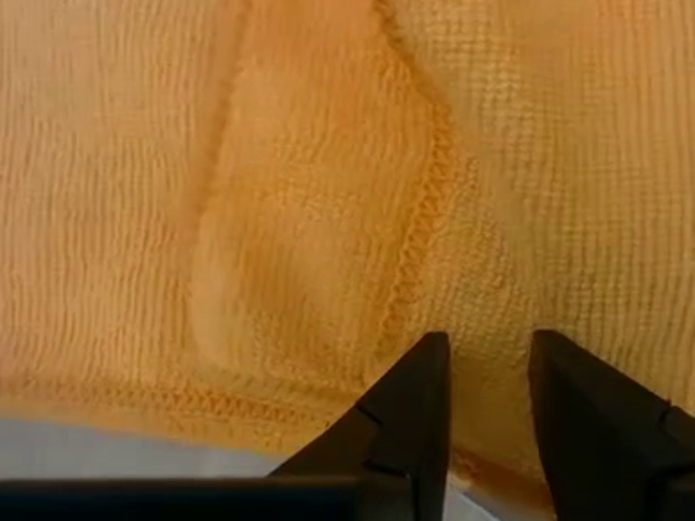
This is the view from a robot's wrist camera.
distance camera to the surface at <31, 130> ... 0.14 metres.
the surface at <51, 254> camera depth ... 0.14 metres.
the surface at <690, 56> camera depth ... 0.09 metres.
